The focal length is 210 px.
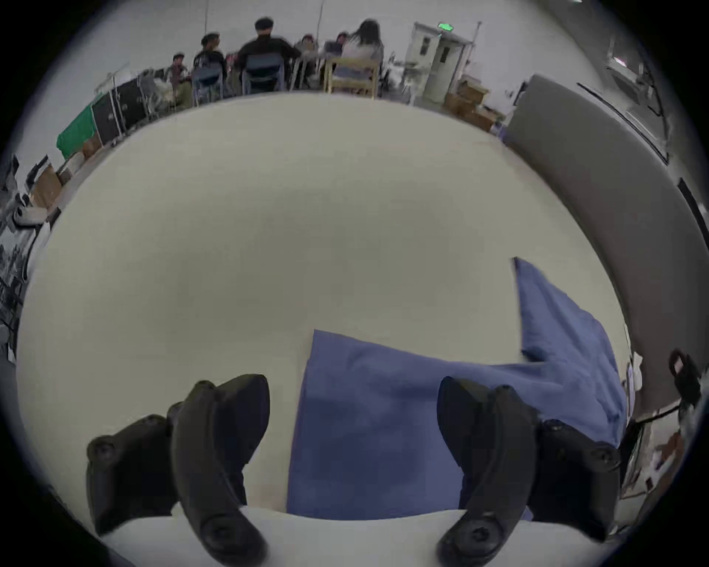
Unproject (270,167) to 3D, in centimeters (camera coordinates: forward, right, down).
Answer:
(29.5, -13.9, -19.5)

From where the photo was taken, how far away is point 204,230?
8.35 inches

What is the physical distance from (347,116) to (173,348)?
66.1 cm

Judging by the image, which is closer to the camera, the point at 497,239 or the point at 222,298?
the point at 222,298

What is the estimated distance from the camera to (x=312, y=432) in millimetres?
132

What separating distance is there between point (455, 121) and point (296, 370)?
3.836 feet

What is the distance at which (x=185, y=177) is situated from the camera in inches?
10.50

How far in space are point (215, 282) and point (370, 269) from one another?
160 mm

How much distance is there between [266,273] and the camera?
19.6cm

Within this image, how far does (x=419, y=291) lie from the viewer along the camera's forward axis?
0.695ft

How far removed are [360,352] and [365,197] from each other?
211 millimetres

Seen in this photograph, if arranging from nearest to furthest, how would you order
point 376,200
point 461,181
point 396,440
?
point 396,440
point 376,200
point 461,181

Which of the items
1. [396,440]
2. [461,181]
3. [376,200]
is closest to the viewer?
[396,440]

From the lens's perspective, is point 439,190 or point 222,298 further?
point 439,190

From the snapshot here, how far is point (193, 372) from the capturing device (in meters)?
0.136

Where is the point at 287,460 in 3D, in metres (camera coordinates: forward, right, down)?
(0.117, -0.051, 0.133)

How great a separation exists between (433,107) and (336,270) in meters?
5.579

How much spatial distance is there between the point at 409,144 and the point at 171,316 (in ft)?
1.813

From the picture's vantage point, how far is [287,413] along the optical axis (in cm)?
13.7

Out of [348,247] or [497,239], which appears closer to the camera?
[348,247]

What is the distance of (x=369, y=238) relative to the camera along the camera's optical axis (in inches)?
9.40

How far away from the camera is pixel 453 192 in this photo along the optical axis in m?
0.333

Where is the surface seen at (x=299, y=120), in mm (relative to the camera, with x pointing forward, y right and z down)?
(431, -146, -431)
